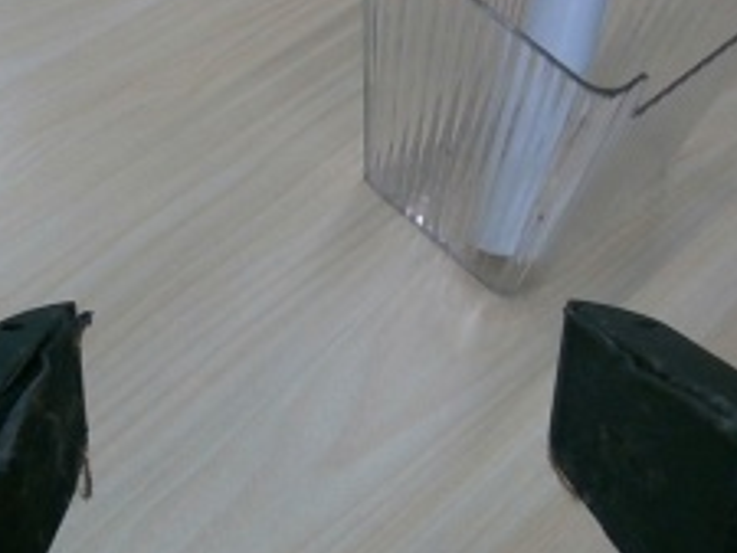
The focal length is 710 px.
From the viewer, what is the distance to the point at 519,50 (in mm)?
189

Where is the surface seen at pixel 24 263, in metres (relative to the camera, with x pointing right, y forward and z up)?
(-0.136, 0.266, 0.005)

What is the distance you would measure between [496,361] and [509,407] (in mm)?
18

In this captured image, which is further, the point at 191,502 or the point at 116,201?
the point at 116,201

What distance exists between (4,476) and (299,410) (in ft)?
0.587

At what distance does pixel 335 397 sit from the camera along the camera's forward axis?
247 mm

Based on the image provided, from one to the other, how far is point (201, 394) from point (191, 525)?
45 mm

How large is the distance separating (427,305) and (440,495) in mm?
70

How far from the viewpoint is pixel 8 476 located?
0.068m

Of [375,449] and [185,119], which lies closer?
[375,449]

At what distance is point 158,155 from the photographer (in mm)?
301

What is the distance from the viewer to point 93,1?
0.353 metres

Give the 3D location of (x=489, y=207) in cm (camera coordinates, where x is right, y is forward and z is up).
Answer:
(3.9, 24.4, 2.3)

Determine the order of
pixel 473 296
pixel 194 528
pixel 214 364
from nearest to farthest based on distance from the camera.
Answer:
pixel 194 528 → pixel 214 364 → pixel 473 296

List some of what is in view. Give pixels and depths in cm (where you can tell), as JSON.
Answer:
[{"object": "toothbrush handle", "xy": [555, 50]}, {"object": "cup", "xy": [512, 99], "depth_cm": 20.3}]

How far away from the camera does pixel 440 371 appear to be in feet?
0.840

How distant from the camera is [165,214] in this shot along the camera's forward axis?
0.284 metres

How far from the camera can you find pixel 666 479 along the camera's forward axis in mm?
81
